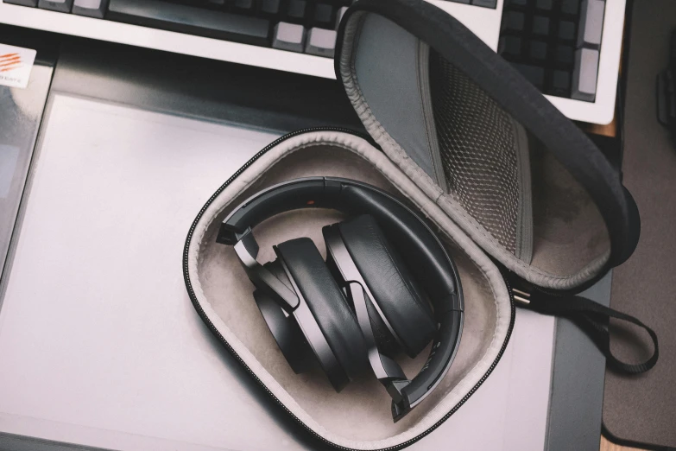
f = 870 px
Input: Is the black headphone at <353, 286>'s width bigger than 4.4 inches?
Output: yes
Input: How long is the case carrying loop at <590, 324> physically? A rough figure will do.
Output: 4 inches
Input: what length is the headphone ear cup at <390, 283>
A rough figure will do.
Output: 4 inches
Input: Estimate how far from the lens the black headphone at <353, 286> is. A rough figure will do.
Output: 23 inches
